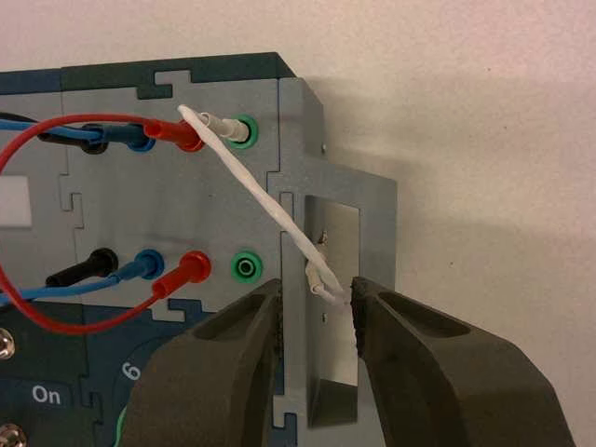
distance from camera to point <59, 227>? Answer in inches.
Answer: 7.2 inches
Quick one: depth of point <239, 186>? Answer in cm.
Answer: 16.5 centimetres
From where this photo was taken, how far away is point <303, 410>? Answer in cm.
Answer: 17.5 centimetres
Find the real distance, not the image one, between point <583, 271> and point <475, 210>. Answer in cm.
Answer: 6.9 centimetres
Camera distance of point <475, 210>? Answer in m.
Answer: 0.232 metres
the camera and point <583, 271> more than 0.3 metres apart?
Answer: no
